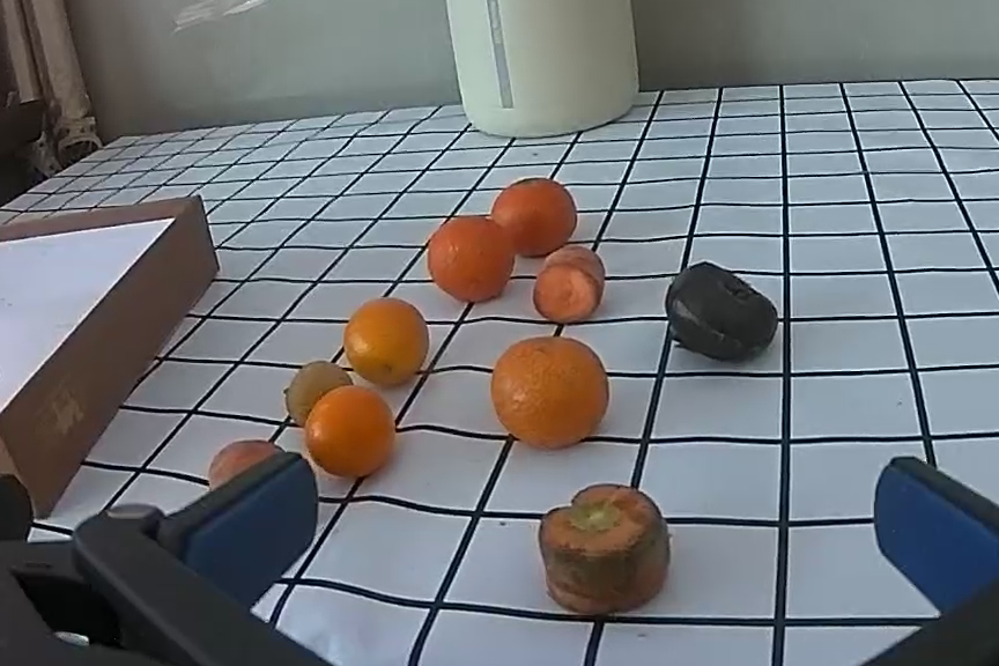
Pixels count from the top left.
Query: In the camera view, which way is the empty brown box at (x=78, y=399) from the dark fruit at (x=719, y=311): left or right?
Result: left
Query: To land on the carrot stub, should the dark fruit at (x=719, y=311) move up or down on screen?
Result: down
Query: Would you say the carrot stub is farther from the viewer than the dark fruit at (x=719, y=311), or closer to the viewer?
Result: closer
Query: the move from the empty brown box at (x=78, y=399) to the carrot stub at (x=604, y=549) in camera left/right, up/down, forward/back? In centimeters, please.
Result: 21.5 centimeters right, 1.7 centimeters down, 9.2 centimeters back
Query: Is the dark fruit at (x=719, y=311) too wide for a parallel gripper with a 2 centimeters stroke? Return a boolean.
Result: true
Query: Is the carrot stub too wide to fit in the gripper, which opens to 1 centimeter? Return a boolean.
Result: true
